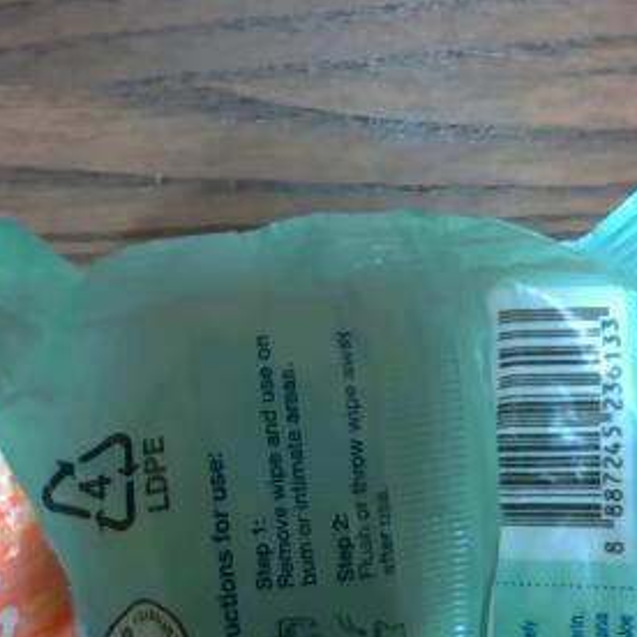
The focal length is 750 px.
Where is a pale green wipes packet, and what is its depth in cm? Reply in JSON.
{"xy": [335, 411], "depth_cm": 7.4}
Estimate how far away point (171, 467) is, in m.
0.072
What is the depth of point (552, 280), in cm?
7.8
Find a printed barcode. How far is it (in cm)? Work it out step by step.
Position in the image: (552, 356)
Opposite edges: (555, 308), (555, 525)
Apparent size = 525 - 308 = 217 px
Physical size ~ 2.2 cm
Depth = focal length * physical size / apparent size = 750 * 2.2 / 217 = 7.6 cm
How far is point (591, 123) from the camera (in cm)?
13.0
